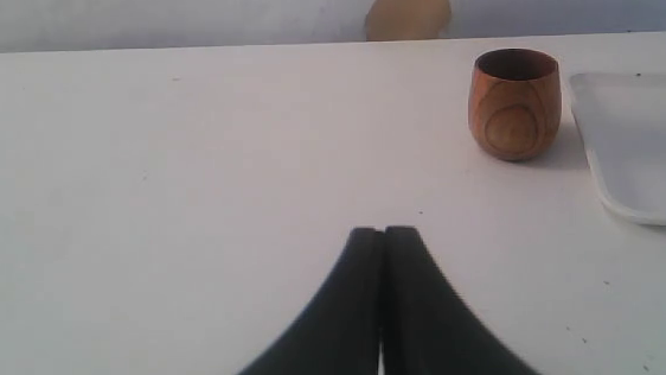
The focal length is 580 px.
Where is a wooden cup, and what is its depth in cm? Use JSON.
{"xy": [516, 101], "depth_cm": 45.2}
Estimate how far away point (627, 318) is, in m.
0.332
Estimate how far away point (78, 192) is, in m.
0.470
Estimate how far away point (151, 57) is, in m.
0.727
